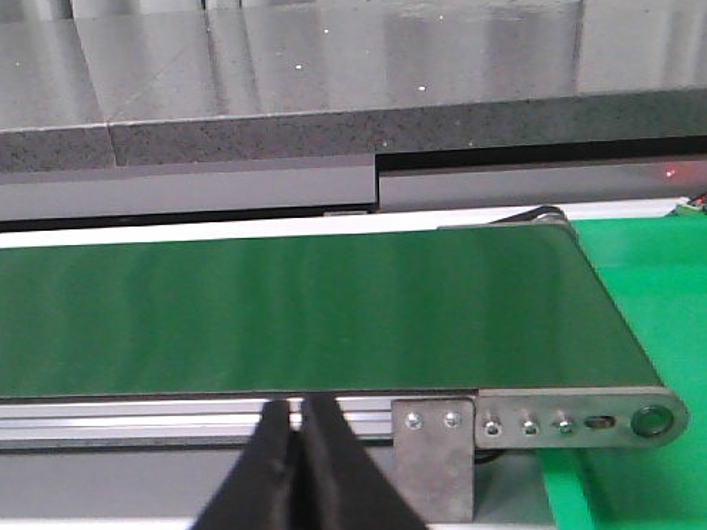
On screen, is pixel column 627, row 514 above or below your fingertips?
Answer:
Below.
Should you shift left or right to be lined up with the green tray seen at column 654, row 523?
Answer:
Right.
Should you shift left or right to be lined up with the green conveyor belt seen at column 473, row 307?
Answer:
Right.
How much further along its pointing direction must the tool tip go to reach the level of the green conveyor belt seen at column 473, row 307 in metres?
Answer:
About 0.213 metres.
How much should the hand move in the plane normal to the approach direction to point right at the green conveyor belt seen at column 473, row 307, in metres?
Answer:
Right: 0.086 metres, then down: 0.071 metres.
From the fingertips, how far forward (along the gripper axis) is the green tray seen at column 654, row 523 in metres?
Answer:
About 0.143 metres.
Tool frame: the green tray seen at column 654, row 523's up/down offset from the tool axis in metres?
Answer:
Down: 0.142 metres.
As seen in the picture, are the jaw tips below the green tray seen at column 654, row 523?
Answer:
No.
